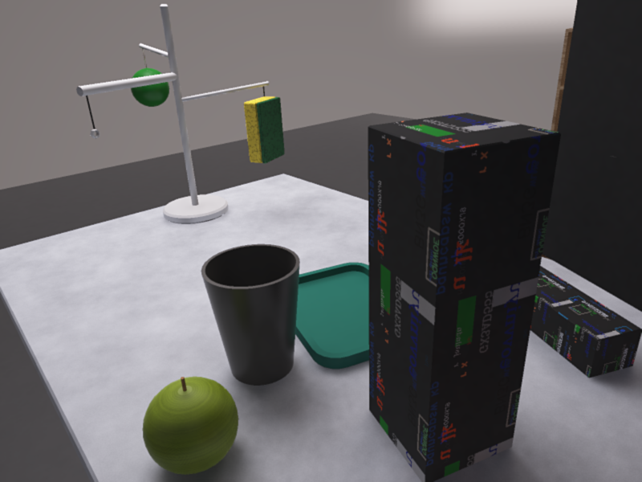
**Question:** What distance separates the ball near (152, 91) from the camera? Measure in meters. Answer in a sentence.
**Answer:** The ball near (152, 91) has a depth from the camera of 0.796m.

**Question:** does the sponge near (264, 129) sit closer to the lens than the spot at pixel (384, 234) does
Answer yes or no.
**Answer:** no

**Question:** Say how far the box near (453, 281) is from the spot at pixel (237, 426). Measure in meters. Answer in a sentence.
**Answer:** The Euclidean distance from the box near (453, 281) to the spot at pixel (237, 426) measures 0.180m.

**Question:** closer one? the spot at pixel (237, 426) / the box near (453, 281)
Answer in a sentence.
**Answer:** Checking the spot at pixel (237, 426) against the box near (453, 281), the one with less depth is the box near (453, 281).

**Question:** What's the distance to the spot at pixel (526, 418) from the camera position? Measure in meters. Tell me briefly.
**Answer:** The spot at pixel (526, 418) is at a depth of 0.361m.

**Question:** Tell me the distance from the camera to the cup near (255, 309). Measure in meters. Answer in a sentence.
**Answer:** Looking through the camera, the cup near (255, 309) is about 0.366m away.

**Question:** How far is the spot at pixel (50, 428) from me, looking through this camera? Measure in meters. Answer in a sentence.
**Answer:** Measured from the camera, the spot at pixel (50, 428) is 1.530m away.

